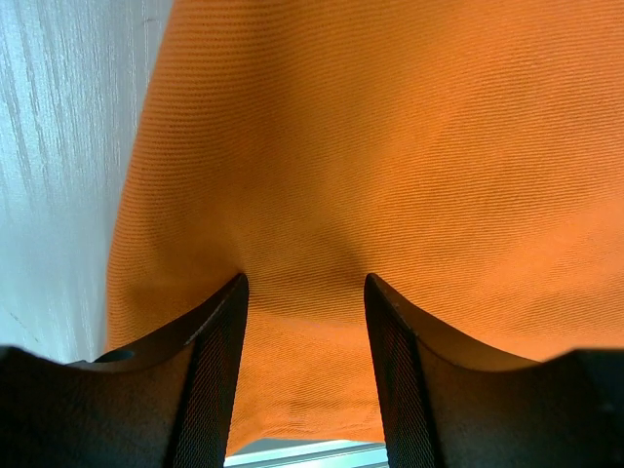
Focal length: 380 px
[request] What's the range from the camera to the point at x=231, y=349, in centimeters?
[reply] roughly 11.3 centimeters
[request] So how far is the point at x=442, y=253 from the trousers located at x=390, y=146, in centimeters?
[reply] roughly 4.9 centimeters
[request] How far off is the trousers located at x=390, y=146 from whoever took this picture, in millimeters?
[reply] roughly 120 millimeters
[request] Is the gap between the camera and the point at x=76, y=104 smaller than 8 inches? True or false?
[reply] true
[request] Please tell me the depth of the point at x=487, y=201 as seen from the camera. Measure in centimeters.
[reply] roughly 13.7 centimeters
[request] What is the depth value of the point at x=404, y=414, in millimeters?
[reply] roughly 88 millimeters
